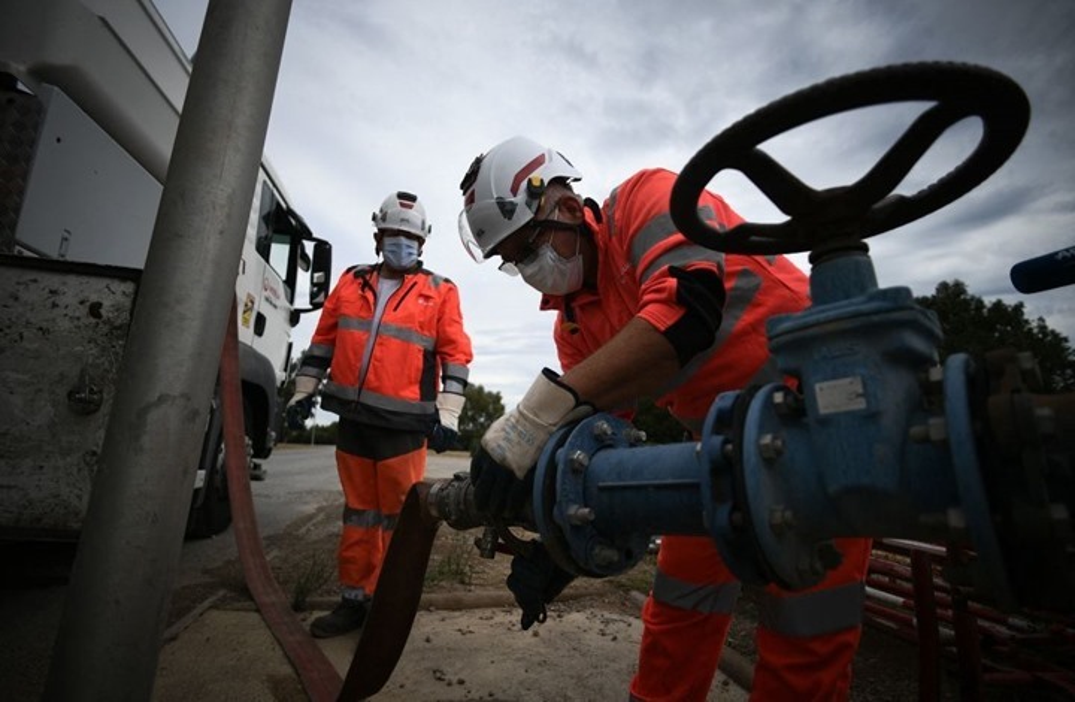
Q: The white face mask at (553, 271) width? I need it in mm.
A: Around 134 mm.
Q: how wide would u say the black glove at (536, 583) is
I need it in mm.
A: Around 91 mm.
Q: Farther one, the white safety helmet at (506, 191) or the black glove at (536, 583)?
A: The white safety helmet.
